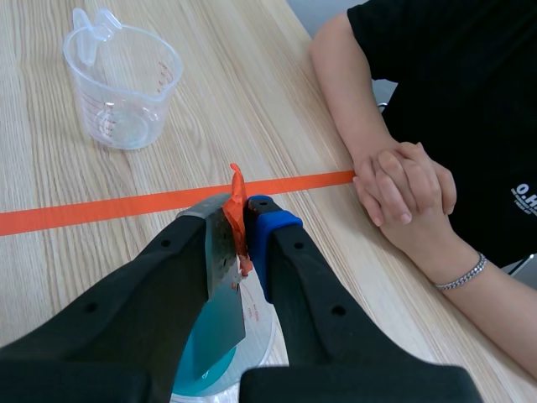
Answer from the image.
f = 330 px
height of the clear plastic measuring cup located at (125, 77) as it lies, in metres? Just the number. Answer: 0.087
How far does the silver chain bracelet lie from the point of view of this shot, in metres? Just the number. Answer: 0.376
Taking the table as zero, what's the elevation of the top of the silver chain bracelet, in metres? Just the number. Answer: 0.058
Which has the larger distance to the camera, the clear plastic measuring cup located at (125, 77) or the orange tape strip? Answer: clear plastic measuring cup
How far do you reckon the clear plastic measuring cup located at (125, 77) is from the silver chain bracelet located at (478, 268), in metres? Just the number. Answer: 0.443
